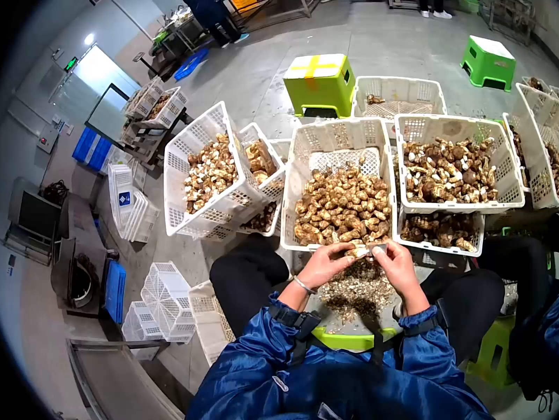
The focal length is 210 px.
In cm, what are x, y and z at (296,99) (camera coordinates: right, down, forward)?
(9.0, -65.8, 115.2)

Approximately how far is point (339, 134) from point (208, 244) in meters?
0.955

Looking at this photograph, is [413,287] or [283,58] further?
[283,58]

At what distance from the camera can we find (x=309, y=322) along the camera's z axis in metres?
0.398

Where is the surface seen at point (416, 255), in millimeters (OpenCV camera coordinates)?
(565, 193, 744)

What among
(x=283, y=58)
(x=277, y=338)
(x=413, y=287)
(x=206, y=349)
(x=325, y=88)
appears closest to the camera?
(x=413, y=287)

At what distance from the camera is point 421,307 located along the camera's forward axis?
1.019ft

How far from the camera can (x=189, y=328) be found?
111.2 centimetres

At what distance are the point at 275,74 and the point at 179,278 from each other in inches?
71.82

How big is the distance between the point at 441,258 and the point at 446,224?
191 millimetres

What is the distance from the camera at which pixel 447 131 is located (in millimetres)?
594

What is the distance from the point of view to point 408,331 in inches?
11.95

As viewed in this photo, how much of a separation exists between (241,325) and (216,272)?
0.486ft

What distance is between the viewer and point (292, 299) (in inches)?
15.87

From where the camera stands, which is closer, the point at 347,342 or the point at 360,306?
the point at 347,342

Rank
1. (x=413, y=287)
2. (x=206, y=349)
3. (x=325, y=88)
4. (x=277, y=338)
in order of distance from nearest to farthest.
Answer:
(x=413, y=287) < (x=277, y=338) < (x=206, y=349) < (x=325, y=88)

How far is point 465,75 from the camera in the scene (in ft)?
2.924

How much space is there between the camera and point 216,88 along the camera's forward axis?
2.018m

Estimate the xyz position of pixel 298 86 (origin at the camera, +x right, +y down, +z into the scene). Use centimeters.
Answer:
(9.0, -69.7, 106.2)

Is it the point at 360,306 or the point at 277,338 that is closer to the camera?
the point at 277,338

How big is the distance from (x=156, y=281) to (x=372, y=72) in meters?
2.093

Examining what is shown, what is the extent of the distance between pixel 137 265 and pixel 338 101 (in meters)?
2.099

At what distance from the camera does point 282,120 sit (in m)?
1.362
